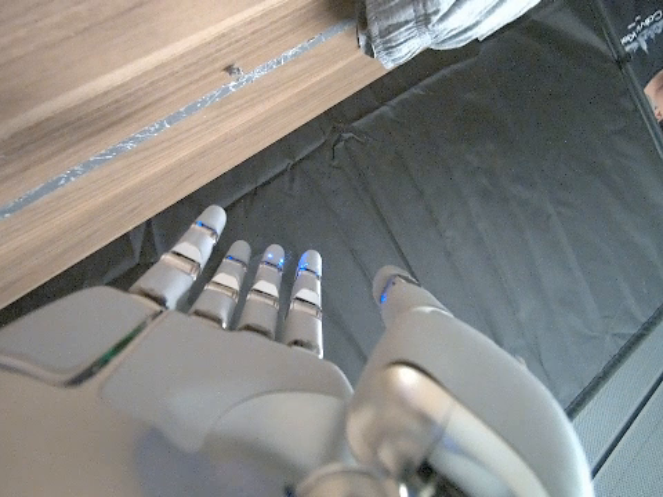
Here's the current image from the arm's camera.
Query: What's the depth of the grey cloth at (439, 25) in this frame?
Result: I'd say 23.7 cm.
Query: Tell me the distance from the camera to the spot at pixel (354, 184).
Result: 61.5 cm from the camera.
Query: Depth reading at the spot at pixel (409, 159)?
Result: 67.1 cm.
